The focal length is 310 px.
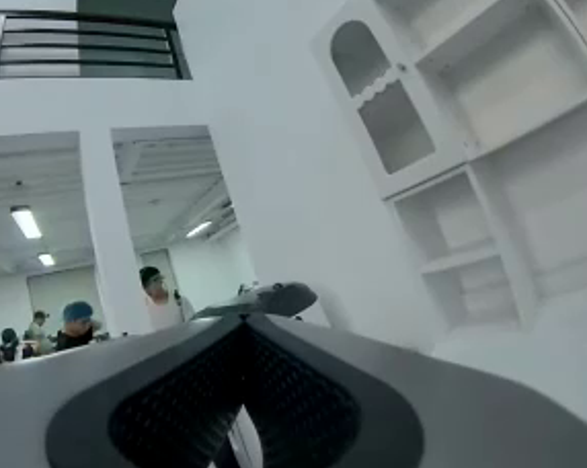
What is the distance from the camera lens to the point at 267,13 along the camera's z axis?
4.646 ft

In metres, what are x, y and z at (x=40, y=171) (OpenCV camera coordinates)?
(-2.248, -0.468, 2.186)

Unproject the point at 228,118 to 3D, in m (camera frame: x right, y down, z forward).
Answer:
(-0.427, -0.770, 1.934)

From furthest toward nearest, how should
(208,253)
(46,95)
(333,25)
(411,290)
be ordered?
(208,253) > (46,95) > (411,290) > (333,25)

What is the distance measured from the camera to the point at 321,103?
52.91 inches

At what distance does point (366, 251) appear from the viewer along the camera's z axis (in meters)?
1.38

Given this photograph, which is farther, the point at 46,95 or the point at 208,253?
the point at 208,253

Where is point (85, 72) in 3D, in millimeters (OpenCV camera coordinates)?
(-1621, -1207, 1861)

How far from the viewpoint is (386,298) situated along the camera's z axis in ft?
4.42

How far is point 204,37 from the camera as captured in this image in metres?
1.94

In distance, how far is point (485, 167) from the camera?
0.86m

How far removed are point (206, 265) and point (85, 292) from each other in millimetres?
2583

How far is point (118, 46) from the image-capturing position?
2033 mm

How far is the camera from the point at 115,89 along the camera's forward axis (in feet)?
5.84

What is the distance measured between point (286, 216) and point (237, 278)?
485.8cm

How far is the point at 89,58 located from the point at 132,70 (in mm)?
375

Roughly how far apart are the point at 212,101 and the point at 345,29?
1424 mm

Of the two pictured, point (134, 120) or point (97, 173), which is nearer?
point (97, 173)

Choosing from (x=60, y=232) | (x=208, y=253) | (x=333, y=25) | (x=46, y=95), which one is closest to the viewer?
(x=333, y=25)

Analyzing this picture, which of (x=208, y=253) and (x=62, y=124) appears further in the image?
(x=208, y=253)

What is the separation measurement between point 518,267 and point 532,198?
0.767 ft

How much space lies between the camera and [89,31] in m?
1.90

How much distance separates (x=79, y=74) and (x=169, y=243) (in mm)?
4473
